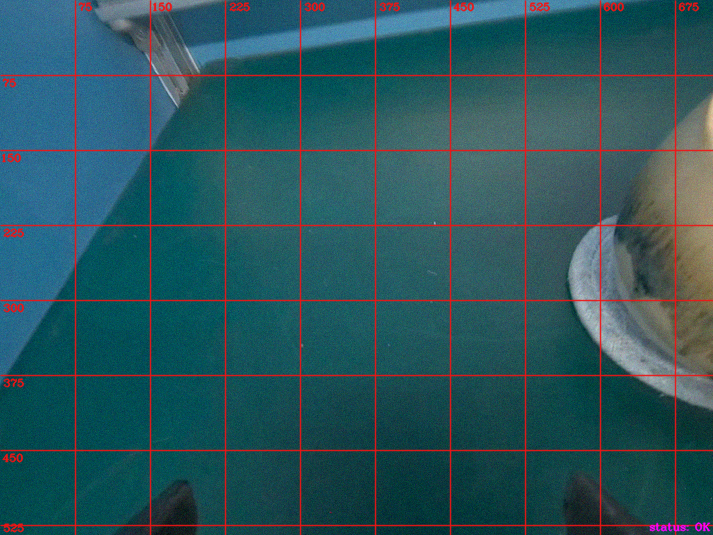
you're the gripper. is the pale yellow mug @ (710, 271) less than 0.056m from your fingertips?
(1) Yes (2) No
(2)
